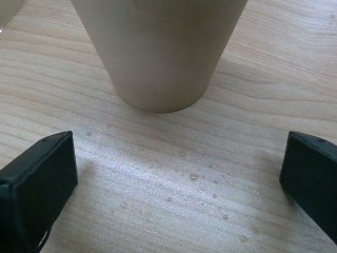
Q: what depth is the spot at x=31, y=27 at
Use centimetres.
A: The spot at x=31, y=27 sits about 14 cm away.
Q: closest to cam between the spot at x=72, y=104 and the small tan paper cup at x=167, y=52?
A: That would be the small tan paper cup at x=167, y=52.
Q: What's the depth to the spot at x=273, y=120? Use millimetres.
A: I'd say 117 mm.
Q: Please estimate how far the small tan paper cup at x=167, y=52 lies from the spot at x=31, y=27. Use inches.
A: approx 5 in
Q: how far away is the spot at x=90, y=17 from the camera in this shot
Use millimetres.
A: The spot at x=90, y=17 sits about 66 mm away.
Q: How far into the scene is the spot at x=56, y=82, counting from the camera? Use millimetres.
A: 123 mm, roughly.
